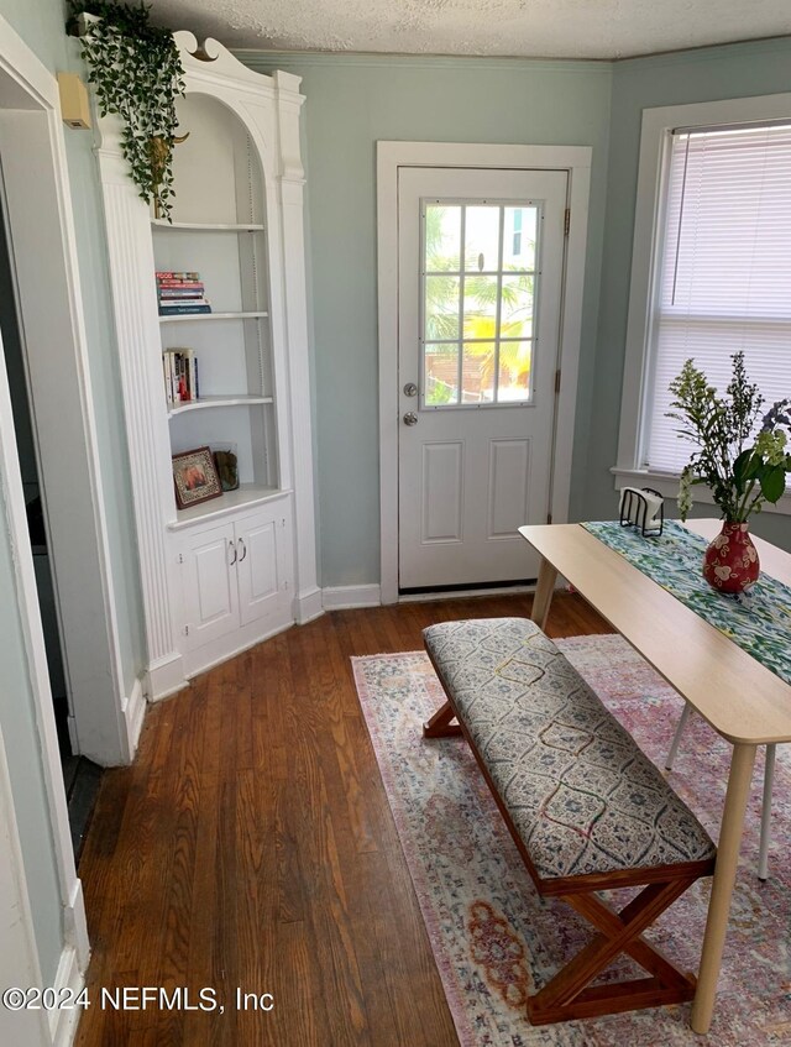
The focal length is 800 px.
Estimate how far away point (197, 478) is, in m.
3.344
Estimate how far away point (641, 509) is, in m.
2.691
